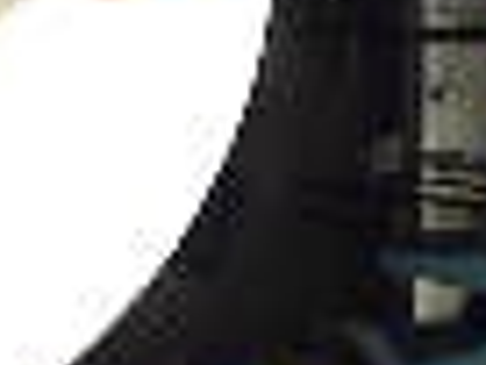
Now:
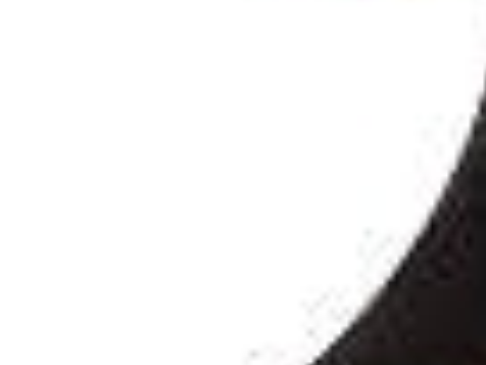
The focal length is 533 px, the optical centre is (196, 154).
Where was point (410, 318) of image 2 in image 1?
[235, 315]
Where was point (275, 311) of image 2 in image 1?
[52, 293]
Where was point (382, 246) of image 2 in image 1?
[151, 243]
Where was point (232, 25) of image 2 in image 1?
[0, 39]
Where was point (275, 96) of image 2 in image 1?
[41, 101]
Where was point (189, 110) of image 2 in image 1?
out of view
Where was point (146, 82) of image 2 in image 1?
out of view
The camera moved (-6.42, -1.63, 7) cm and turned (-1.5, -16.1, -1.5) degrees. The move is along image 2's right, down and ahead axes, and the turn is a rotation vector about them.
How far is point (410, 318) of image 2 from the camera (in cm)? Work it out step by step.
Match in image 1: (235, 315)
Lens distortion: too large to triangulate
Depth ~ 157.0 cm
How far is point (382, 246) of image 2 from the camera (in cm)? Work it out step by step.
Match in image 1: (151, 243)
Lens distortion: too large to triangulate
Depth ~ 47.7 cm
